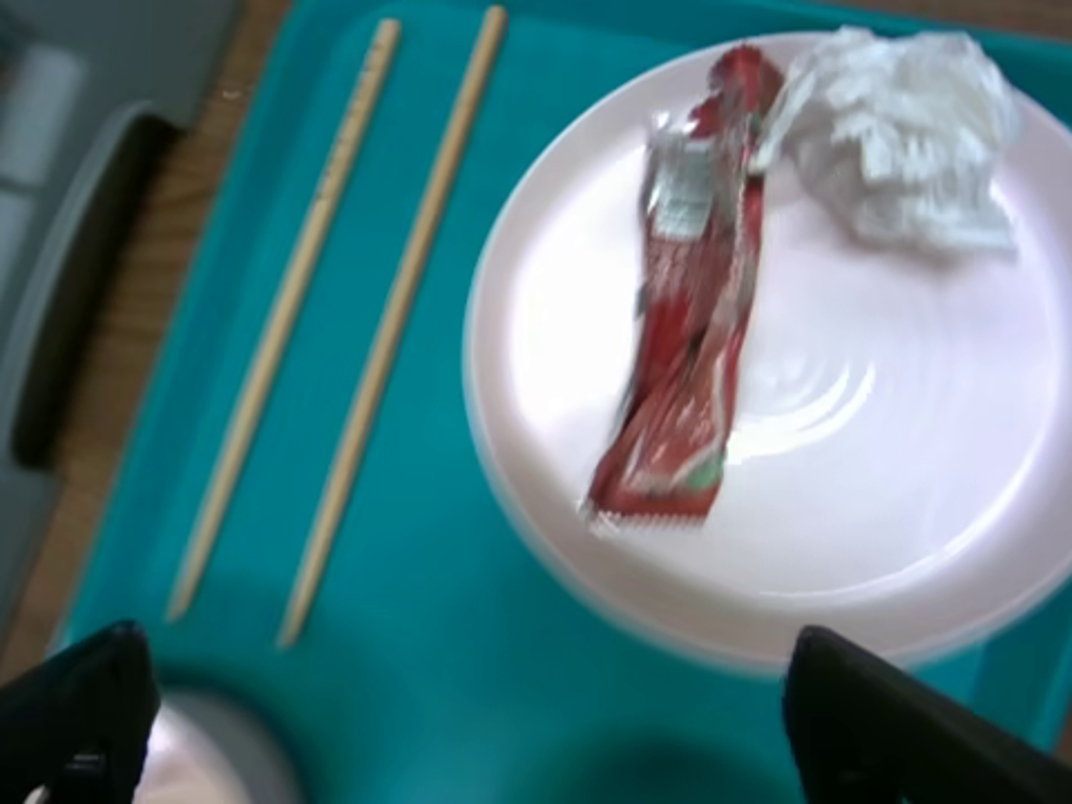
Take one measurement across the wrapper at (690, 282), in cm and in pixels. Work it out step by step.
Physical size ≈ 13.5 cm
Edges: (649, 522), (731, 53)
Size in the image = sqrt((731 - 649)^2 + (522 - 53)^2) = 476 px
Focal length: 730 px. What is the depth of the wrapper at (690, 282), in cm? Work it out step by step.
Distance from the camera = focal length * physical size / size in the image = 730 * 13.5 / 476 = 20.7 cm
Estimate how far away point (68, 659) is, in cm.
7.9
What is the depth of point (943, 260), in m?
0.21
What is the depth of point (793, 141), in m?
0.21
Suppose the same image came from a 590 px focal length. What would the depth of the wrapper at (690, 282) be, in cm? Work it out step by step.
Distance from the camera = focal length * physical size / size in the image = 590 * 13.5 / 476 = 16.7 cm
